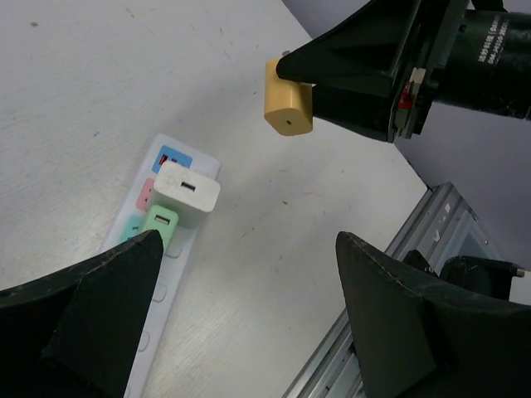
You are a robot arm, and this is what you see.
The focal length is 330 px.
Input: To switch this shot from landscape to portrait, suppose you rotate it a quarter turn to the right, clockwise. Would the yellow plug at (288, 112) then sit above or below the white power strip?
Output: below
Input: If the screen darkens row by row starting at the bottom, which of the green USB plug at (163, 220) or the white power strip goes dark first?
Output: the green USB plug
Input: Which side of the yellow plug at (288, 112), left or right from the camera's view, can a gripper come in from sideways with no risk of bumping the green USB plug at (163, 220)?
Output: right
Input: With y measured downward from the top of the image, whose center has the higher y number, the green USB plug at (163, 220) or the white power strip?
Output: the green USB plug
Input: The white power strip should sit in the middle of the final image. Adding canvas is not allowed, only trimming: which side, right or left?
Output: right
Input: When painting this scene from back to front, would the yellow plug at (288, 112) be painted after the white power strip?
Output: yes
